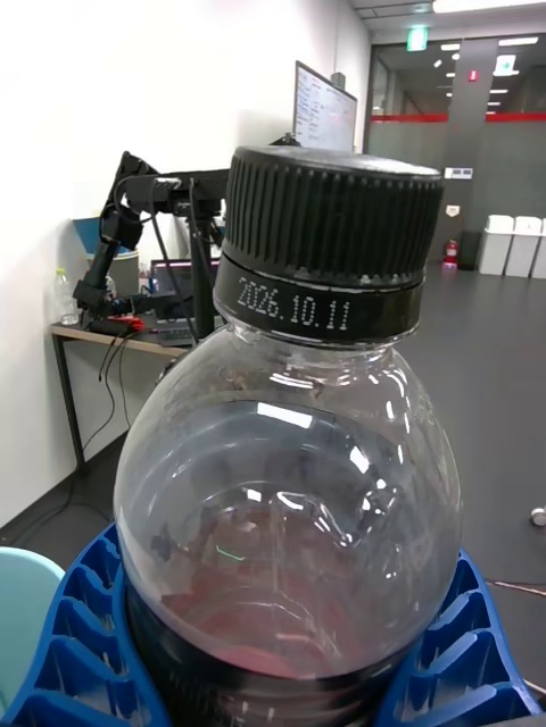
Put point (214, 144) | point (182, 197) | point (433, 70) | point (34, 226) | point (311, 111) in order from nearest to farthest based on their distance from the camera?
point (182, 197)
point (34, 226)
point (214, 144)
point (311, 111)
point (433, 70)

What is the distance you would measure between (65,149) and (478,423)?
7.551 feet

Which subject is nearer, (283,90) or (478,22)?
(283,90)

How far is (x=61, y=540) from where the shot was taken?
164.8 cm

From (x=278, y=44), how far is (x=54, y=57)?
2.088 meters

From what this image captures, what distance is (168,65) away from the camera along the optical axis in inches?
79.58

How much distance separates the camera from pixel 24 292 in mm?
1546

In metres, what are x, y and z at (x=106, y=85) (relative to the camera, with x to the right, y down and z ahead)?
(-0.627, -1.089, 1.707)

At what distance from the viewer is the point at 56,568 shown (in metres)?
0.272

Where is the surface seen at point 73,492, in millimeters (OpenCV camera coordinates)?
(-822, 529, 1871)

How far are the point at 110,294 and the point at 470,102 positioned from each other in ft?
19.693

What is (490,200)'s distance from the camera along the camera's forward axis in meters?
5.541

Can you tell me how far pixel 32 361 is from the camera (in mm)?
1638

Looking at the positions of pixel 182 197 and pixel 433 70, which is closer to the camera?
pixel 182 197

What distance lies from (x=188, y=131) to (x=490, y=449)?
2195 mm

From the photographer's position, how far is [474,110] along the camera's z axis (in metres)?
5.265

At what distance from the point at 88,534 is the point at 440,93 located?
6087 mm

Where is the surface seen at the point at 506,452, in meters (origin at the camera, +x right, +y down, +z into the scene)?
(1.156, 0.417, 2.156)

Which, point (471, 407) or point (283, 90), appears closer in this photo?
point (471, 407)

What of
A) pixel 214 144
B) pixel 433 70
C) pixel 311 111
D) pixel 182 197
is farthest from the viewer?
pixel 433 70

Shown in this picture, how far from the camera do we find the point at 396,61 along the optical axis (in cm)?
541.7

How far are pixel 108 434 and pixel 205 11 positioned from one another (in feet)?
7.024

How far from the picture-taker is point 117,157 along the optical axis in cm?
183.1
